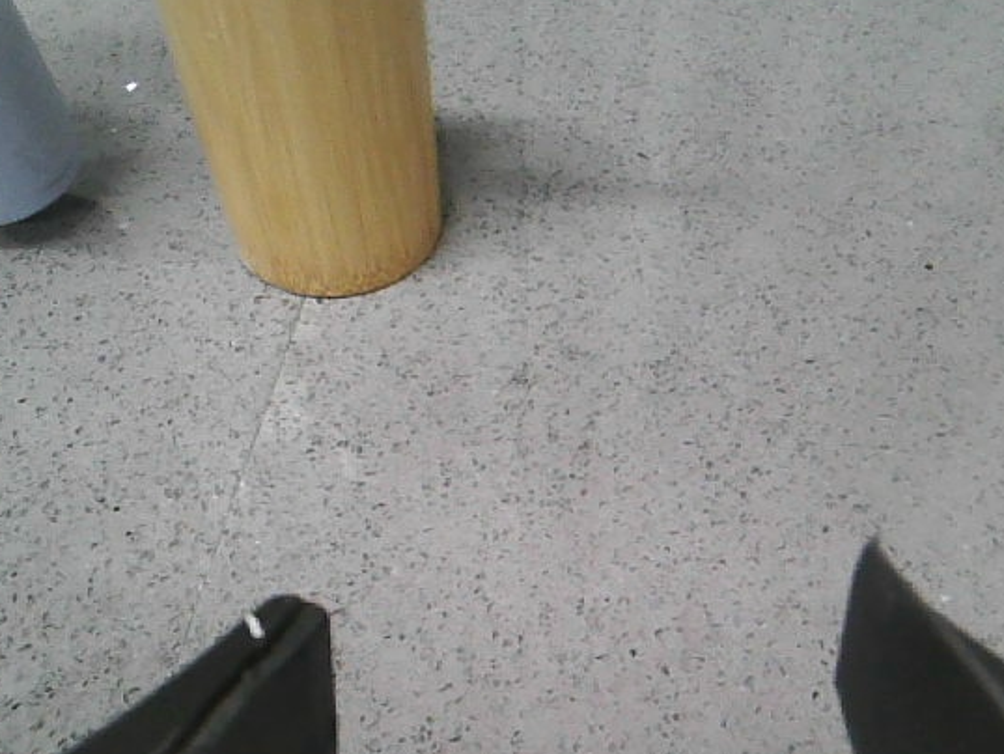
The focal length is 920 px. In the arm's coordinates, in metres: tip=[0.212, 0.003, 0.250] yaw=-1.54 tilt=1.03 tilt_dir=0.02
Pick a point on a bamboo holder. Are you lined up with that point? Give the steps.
Bamboo holder: pixel (301, 69)
Going straight down, the gripper lands: below the image
Gap right in the image ≈ -0.078 m
Gap up in the image ≈ 0.196 m
Image right, in the arm's axes = (cos(yaw), sin(yaw)) = (cos(-1.54), sin(-1.54)) = (0.031, -1.000)
Image up, in the arm's axes = (-sin(yaw), cos(yaw)) = (1.000, 0.031)
Move = gap right × image right + gap up × image up = -0.078 × (0.031, -1.000) + 0.196 × (1.000, 0.031) = (0.194, 0.084) m
New position = tip + move = (0.212, 0.003) + (0.194, 0.084) = (0.406, 0.087) m
Distance to move = √(0.194² + 0.084²) = 0.211 m
Lined up (within 0.02 m)? 0.211 ≥ 0.02, so no
